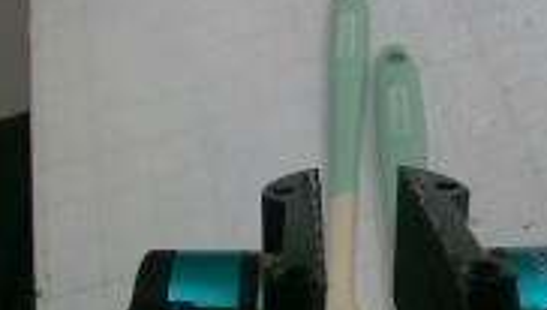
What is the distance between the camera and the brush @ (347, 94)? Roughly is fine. It's about 26 cm away.
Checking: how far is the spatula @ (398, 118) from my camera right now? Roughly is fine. 25 cm.
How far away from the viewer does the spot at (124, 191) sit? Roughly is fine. 26 cm or so.
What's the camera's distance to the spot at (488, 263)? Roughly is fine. Approximately 8 cm.
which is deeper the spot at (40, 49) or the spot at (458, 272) The spot at (40, 49), it's more distant.
